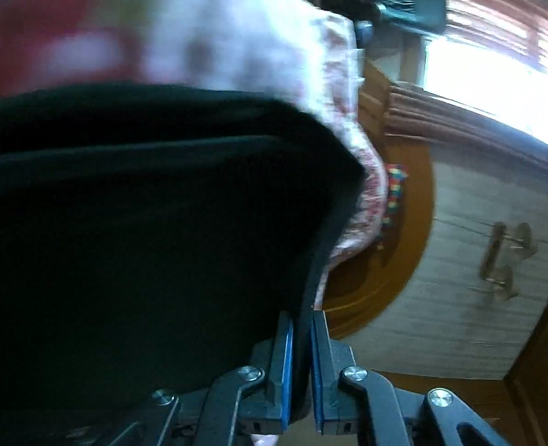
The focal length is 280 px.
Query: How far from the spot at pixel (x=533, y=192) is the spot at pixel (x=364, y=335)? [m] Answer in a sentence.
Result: The 3D distance between the spot at pixel (x=364, y=335) and the spot at pixel (x=533, y=192) comes to 1.82 metres.
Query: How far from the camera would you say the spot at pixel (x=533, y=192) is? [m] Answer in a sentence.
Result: Looking through the camera, the spot at pixel (x=533, y=192) is about 1.41 metres away.
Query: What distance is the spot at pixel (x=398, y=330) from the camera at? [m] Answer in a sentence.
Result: The spot at pixel (x=398, y=330) appears at a camera distance of 2.04 metres.
